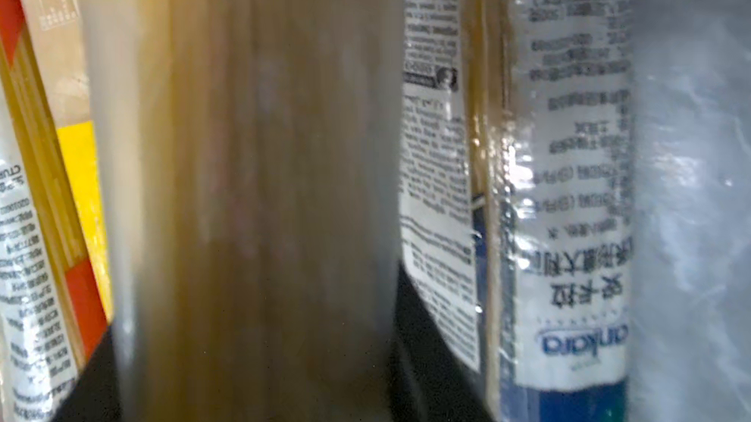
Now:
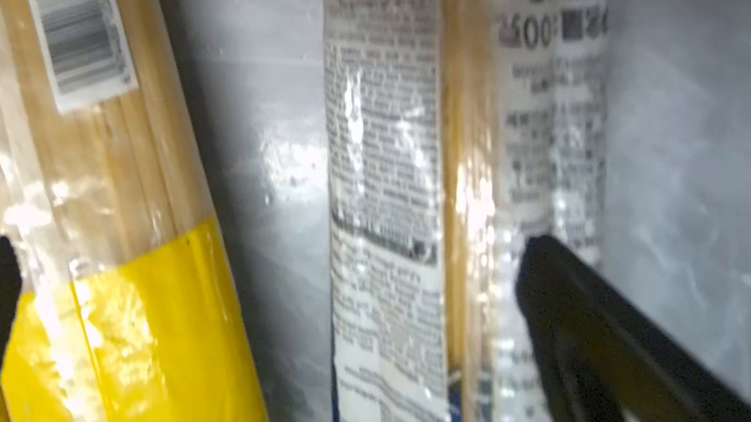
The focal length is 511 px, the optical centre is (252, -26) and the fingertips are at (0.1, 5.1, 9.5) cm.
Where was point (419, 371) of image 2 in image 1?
[445, 202]
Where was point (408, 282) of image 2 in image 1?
[431, 112]
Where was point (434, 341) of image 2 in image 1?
[458, 167]
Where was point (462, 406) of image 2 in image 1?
[486, 232]
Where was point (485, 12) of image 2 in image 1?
out of view
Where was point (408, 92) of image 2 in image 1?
out of view
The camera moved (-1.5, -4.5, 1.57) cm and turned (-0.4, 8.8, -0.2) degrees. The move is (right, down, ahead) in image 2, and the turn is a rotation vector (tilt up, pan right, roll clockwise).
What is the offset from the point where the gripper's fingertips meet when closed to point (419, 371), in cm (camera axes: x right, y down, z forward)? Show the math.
Same point in image 1: (445, 202)
Lens distortion: small
Without the rotation = (445, 202) rotated by (0.4, -8.8, 0.2) degrees = (358, 188)
Parallax in y = 188 - 371 = -183 px
Pixels from centre = 188 - (-26) = 214 px
Depth = (focal length · move down - pixels from centre · move ahead) / parallax = (511 · (-4.5) - 214 · 1.57) / (-183) = (-2299.5 - 335.98) / (-183) = -2635.48 / (-183) = 14.4 cm
Right of the camera ≈ 4.7 cm
Down from the camera ≈ 10.5 cm
From the fingertips = (right, down, depth) - fingertips = (4.7, 10.5, 14.4) - (0.1, 5.1, 9.5) = (4.6, 5.4, 4.9) cm
Between the fingers? no
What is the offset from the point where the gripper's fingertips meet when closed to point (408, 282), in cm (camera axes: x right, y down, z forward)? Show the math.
Same point in image 1: (431, 112)
Lens distortion: small
Without the rotation = (431, 112) rotated by (0.4, -8.8, 0.2) degrees = (346, 103)
Parallax in y = 103 - 282 = -179 px
Pixels from centre = 103 - (-26) = 129 px
Depth = (focal length · move down - pixels from centre · move ahead) / parallax = (511 · (-4.5) - 129 · 1.57) / (-179) = (-2299.5 - 202.53) / (-179) = -2502.03 / (-179) = 14.0 cm
Right of the camera ≈ 4.3 cm
Down from the camera ≈ 7.9 cm
From the fingertips = (right, down, depth) - fingertips = (4.3, 7.9, 14.0) - (0.1, 5.1, 9.5) = (4.2, 2.8, 4.5) cm
Between the fingers? no
